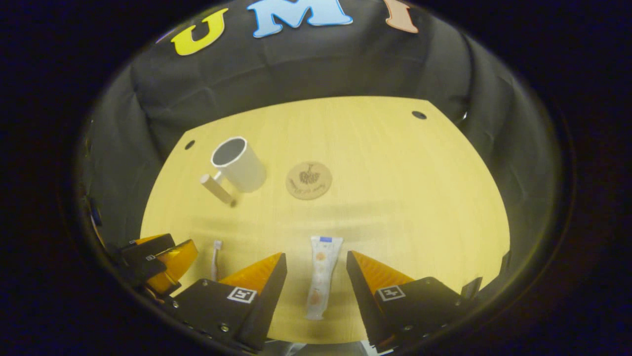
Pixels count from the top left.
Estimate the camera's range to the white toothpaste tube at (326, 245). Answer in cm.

24.3 centimeters

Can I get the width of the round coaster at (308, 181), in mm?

93 millimeters

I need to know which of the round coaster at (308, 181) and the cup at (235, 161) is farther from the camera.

The round coaster

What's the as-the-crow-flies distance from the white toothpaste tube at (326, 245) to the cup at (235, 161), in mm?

212 millimeters

